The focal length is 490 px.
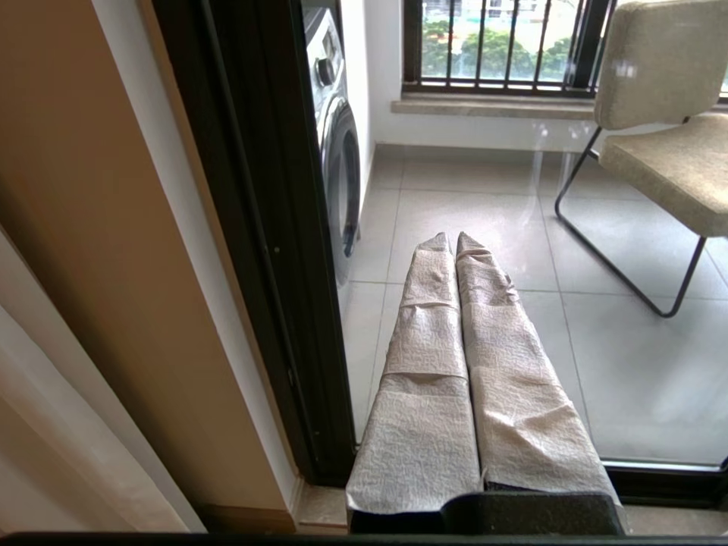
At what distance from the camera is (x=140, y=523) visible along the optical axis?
0.769 meters

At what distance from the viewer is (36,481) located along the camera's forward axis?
65.0 centimetres

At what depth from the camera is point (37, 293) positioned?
21.81 inches

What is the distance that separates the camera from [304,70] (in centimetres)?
56.4

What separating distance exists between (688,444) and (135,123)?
1238 millimetres

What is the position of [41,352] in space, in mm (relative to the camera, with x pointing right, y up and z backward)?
(-344, -86, -569)

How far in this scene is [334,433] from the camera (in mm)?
1049

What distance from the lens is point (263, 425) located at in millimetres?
843

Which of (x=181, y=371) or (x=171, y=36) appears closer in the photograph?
(x=171, y=36)

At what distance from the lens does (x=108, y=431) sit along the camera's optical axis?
0.655 m

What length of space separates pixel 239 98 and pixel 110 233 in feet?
0.667

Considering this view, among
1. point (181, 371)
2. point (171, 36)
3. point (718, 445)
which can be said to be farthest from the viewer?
point (718, 445)

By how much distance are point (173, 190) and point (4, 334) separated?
8.42 inches

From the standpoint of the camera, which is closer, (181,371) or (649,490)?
(181,371)

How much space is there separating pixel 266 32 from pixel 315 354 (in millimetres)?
529

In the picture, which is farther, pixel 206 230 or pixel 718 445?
pixel 718 445

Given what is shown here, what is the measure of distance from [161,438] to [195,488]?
0.628ft

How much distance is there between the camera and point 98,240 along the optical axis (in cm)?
57.4

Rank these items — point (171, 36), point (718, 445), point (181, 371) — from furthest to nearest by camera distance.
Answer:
point (718, 445), point (181, 371), point (171, 36)

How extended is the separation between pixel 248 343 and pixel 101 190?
1.035ft

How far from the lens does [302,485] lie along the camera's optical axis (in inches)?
43.66

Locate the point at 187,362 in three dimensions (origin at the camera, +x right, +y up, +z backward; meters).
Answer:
(-0.237, -0.125, -0.703)

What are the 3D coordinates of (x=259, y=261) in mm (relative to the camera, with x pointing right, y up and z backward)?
(-139, 14, -701)
